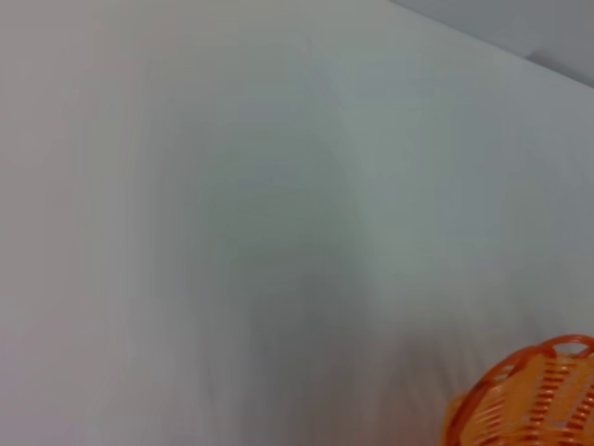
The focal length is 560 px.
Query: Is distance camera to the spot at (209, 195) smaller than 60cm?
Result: Yes
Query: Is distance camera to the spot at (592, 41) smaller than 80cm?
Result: Yes
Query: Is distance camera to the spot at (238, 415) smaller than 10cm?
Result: No
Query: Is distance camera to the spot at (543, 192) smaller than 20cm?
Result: No
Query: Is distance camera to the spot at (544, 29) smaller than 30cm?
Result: No
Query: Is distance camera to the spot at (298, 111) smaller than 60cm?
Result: Yes
